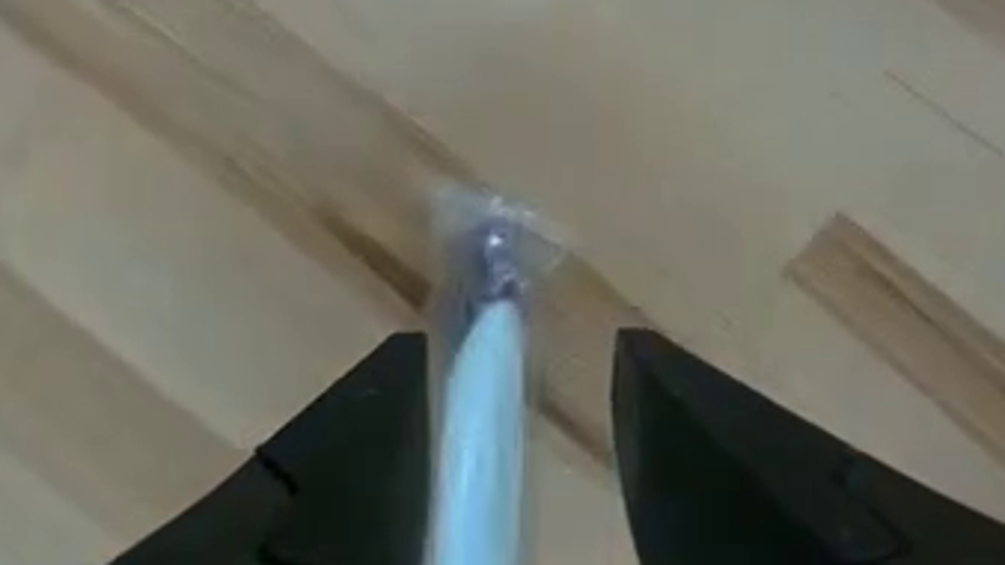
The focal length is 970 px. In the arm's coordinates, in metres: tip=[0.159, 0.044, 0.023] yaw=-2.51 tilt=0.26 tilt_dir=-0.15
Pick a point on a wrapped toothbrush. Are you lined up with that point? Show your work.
Wrapped toothbrush: pixel (477, 402)
Where the gripper would land: (565, 305)
Error right in the picture ≈ -0.011 m
Error up in the picture ≈ -0.014 m
Picture right, in the arm's axes = (cos(yaw), sin(yaw)) = (cos(-2.51), sin(-2.51)) = (-0.807, -0.590)
Picture up, in the arm's axes = (-sin(yaw), cos(yaw)) = (0.590, -0.807)
Move = error right · picture right + error up · picture up = -0.011 · (-0.807, -0.590) + (-0.014) · (0.590, -0.807) = (0.001, 0.018) m
New position = tip + move = (0.159, 0.044) + (0.001, 0.018) = (0.160, 0.062) m
Distance to move = √(0.001² + 0.018²) = 0.018 m
Lined up (within 0.02 m)? 0.018 < 0.02, so yes
